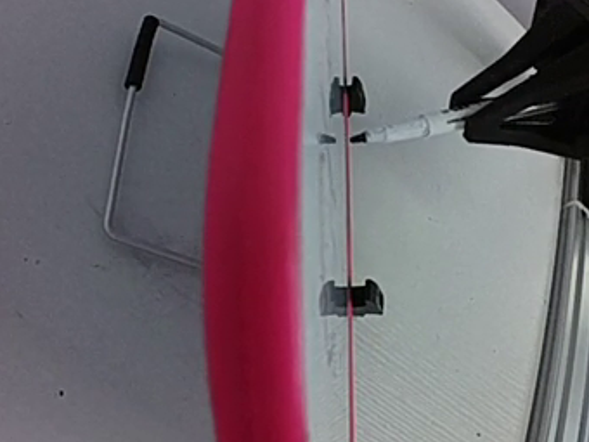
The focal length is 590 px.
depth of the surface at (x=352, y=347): 0.357 meters
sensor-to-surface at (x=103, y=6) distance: 0.359 meters
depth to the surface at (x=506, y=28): 0.668 meters
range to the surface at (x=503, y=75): 0.261 meters
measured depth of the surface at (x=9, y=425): 0.238 meters
